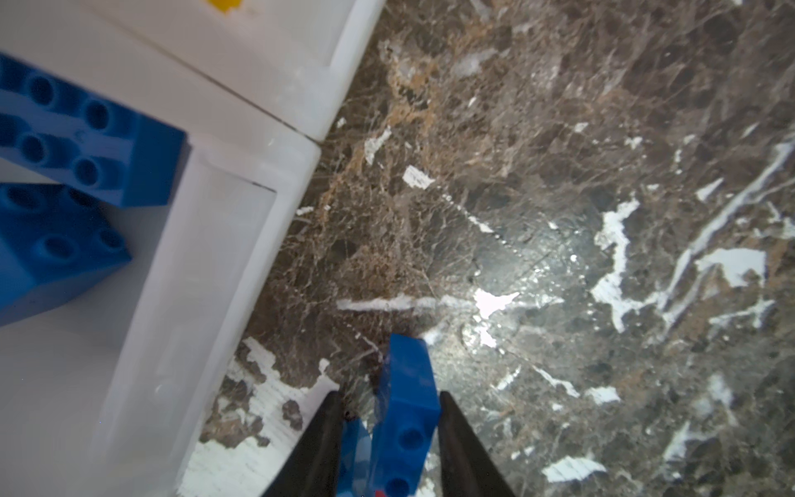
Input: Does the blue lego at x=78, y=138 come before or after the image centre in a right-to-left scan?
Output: after
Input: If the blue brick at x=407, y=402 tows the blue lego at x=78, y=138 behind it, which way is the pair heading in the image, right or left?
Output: right
